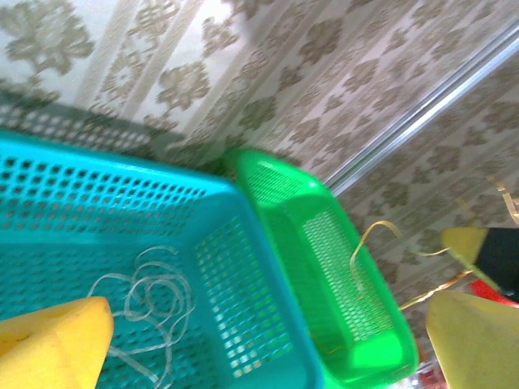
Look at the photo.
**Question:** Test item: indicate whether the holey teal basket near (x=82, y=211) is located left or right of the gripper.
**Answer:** left

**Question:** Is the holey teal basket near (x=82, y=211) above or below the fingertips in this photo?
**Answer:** above

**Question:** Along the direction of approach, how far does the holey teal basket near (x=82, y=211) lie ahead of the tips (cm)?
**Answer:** 20.6

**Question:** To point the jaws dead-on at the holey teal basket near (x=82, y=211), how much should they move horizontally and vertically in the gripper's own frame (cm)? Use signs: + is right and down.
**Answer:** -18.3, 8.0

